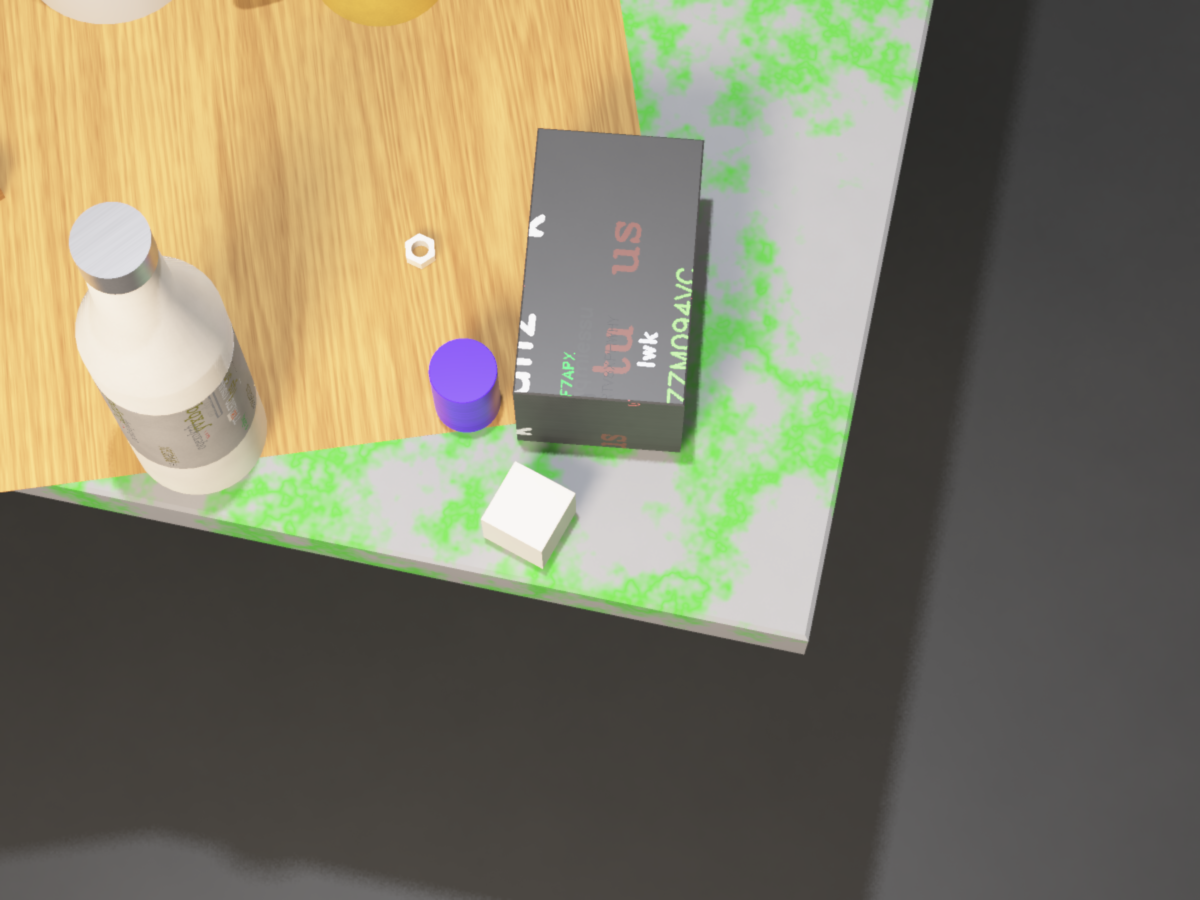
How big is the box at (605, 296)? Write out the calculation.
Real size ≈ 13.6 cm
Endpoints: (595, 445), (618, 134)
Size in pixels = √((618 - 595)² + (445 - 134)²) = 312 px
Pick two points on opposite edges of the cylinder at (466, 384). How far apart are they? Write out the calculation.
Real size ≈ 2.9 cm
Endpoints: (432, 390), (498, 379)
Size in pixels = √((498 - 432)² + (390 - 379)²) = 67 px
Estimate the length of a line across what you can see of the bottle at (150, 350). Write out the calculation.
Real size ≈ 5.8 cm
Endpoints: (91, 374), (229, 319)
Size in pixels = √((229 - 91)² + (374 - 319)²) = 149 px
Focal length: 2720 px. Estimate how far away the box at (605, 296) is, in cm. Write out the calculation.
Depth = focal length × real size / size in pixels = 2720 × 13.6 / 312 = 118.6 cm
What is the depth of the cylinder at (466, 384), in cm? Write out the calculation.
Depth = focal length × real size / size in pixels = 2720 × 2.9 / 67 = 117.7 cm
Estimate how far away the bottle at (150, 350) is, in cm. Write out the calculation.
Depth = focal length × real size / size in pixels = 2720 × 5.8 / 149 = 105.9 cm
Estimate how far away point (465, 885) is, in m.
1.794
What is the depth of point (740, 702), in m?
1.829
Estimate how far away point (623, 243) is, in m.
1.166
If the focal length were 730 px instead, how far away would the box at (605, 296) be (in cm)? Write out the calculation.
Depth = focal length × real size / size in pixels = 730 × 13.6 / 312 = 31.8 cm
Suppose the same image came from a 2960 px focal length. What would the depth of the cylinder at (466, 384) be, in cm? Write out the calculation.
Depth = focal length × real size / size in pixels = 2960 × 2.9 / 67 = 128.1 cm
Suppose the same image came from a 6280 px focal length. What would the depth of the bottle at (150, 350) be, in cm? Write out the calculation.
Depth = focal length × real size / size in pixels = 6280 × 5.8 / 149 = 244.5 cm
